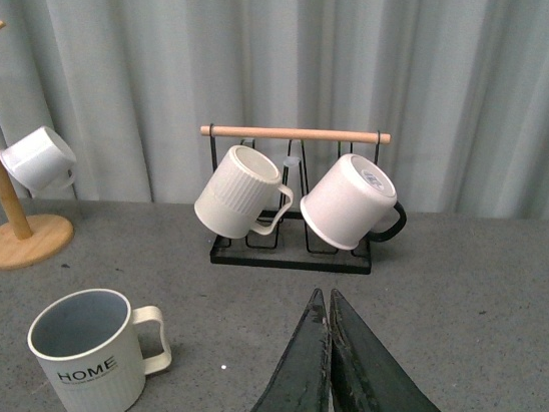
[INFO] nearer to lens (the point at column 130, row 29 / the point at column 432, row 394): the point at column 432, row 394
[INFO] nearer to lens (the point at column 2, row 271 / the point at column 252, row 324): the point at column 252, row 324
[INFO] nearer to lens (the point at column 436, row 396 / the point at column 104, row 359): the point at column 104, row 359
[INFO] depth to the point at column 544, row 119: 23.2 inches
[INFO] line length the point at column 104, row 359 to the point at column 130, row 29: 18.5 inches
